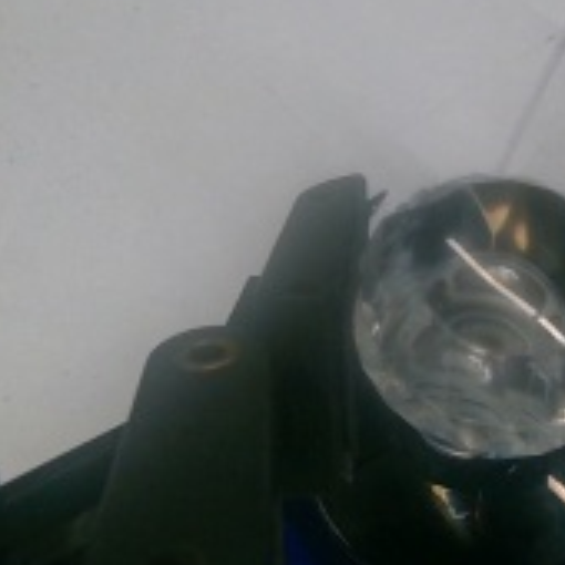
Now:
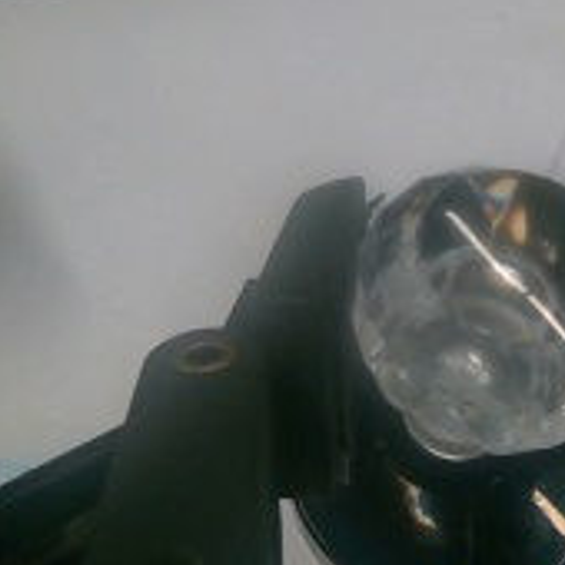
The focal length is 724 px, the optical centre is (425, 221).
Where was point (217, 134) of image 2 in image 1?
[73, 16]
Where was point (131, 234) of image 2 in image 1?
out of view
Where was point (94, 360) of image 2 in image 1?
out of view
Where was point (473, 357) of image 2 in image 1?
moved
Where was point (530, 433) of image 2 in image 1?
moved
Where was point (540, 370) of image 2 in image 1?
moved
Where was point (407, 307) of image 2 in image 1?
moved
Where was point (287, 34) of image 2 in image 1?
out of view
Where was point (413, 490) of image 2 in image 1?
moved
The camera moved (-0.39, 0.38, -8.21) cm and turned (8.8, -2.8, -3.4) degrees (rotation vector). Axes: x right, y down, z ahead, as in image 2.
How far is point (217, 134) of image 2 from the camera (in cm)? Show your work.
Match in image 1: (73, 16)
Lens distortion: small
Corrected for the turn = (73, 16) rotated by (-8.8, 2.8, 3.4) degrees = (135, 117)
Shift in x = 135 - 217 = -82 px
Pixels from centre = 135 - 425 = -290 px
Depth = (focal length × move right - pixels from centre × move ahead) / shift = (724 × (-0.39) - (-290) × (-8.21)) / (-82) = (-282.36 - 2380.9) / (-82) = -2663.26 / (-82) = 32.5 cm
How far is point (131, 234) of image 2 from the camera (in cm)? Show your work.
Match in image 1: out of view, so can't triangulate
Estimated depth ≈ 27.4 cm
